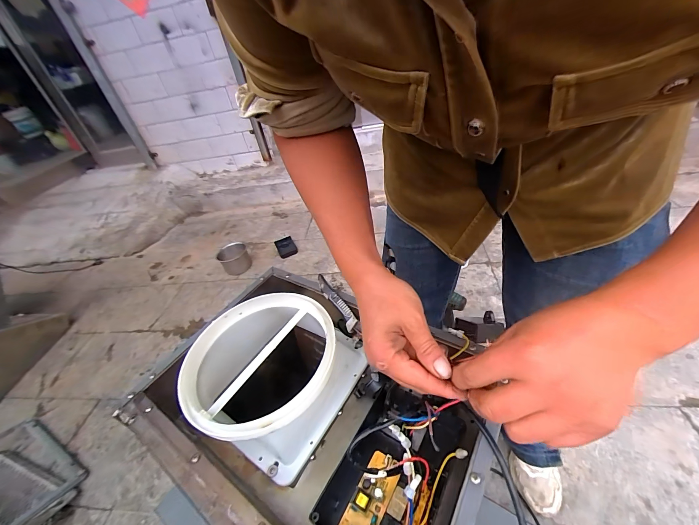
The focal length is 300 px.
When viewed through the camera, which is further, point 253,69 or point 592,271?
point 592,271

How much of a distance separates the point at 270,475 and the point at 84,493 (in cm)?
110.3

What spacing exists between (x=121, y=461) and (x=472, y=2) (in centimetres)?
145.9

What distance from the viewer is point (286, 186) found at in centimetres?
183.0

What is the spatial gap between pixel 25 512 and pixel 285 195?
1.618 m

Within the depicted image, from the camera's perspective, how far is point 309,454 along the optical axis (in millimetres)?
369

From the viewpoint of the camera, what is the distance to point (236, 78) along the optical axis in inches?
75.42

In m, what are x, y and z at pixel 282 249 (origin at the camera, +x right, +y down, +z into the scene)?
(-0.369, -0.072, 1.629)

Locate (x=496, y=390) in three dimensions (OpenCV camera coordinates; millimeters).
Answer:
(102, 89, 205)

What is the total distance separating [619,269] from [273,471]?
0.519m

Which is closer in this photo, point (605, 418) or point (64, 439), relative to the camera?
point (605, 418)

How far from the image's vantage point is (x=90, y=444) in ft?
3.700

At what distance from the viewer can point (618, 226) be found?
14.42 inches

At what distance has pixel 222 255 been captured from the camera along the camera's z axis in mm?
1578

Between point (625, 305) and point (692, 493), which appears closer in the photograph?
point (625, 305)

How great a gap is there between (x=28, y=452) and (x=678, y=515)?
211.8 centimetres

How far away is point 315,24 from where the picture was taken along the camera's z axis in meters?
0.177

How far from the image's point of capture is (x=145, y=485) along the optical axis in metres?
0.937

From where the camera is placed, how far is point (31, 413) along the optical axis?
1.441 metres

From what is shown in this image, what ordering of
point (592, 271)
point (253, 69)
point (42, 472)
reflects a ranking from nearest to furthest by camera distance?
point (253, 69) < point (592, 271) < point (42, 472)

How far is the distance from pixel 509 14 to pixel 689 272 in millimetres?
195

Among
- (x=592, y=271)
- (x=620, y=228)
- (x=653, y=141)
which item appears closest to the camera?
(x=653, y=141)

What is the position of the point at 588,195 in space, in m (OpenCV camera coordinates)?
(0.284, -0.079, 0.353)
